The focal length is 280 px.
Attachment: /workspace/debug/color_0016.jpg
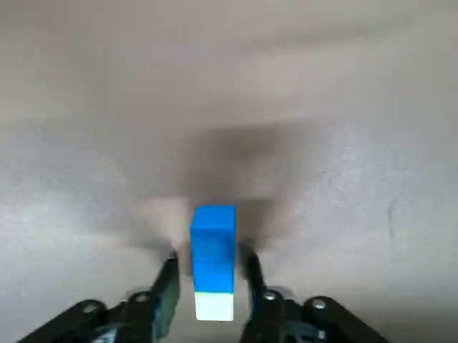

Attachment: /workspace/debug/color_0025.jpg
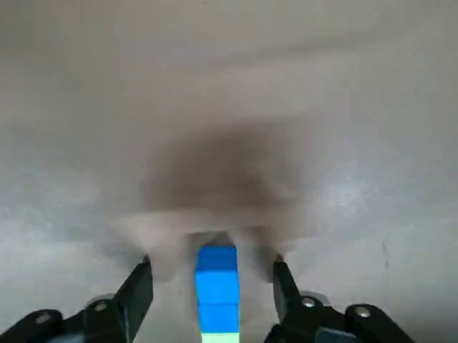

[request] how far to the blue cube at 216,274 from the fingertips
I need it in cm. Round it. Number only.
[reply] 3
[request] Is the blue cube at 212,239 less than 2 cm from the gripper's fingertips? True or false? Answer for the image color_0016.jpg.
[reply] False.
